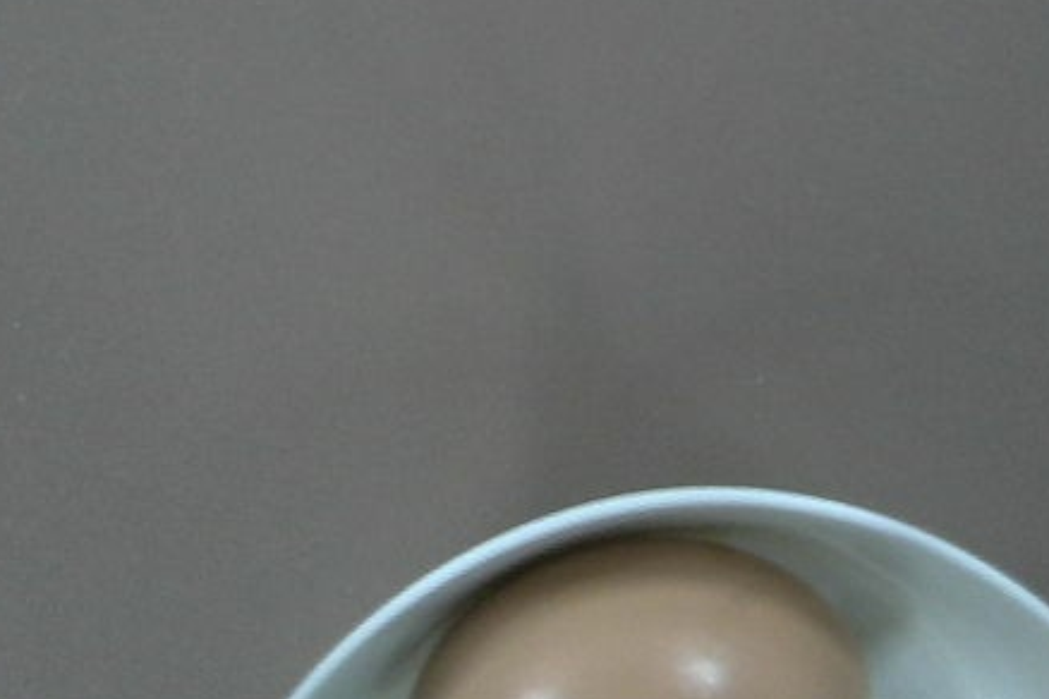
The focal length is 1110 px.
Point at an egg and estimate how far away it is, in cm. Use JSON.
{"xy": [633, 664], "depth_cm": 13.4}
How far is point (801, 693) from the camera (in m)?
0.138
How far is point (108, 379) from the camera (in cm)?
17.4
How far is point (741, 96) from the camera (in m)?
0.180
